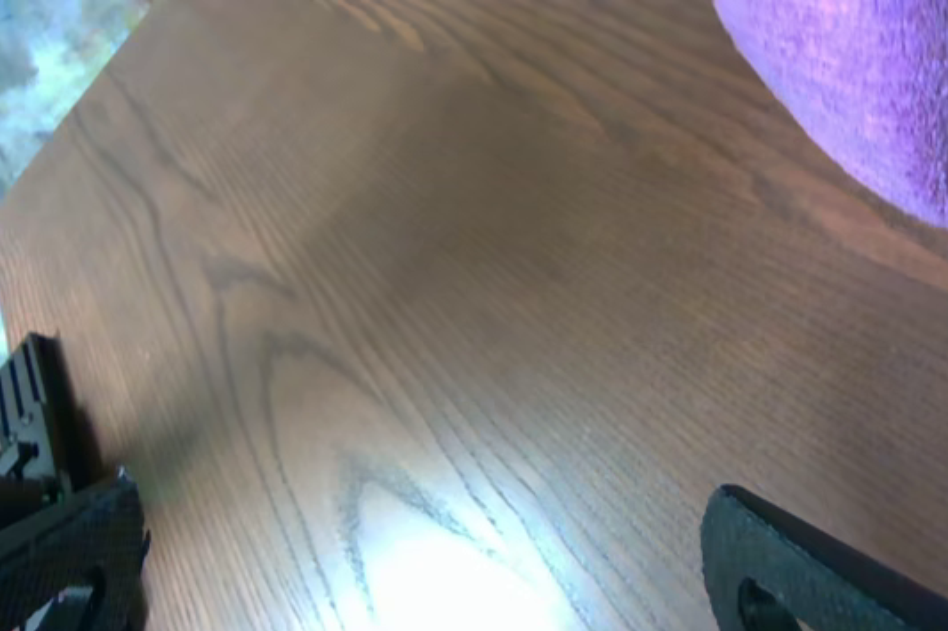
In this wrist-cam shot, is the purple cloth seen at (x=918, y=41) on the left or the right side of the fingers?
right

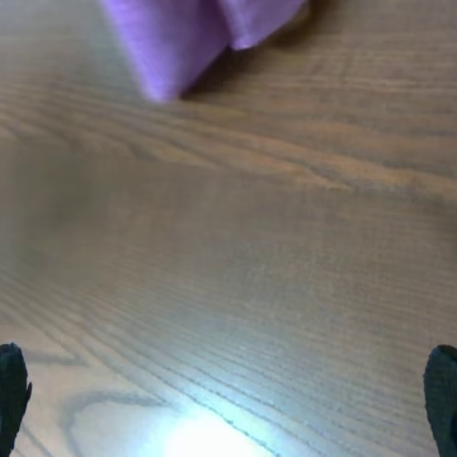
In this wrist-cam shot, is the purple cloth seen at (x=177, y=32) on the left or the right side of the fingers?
left

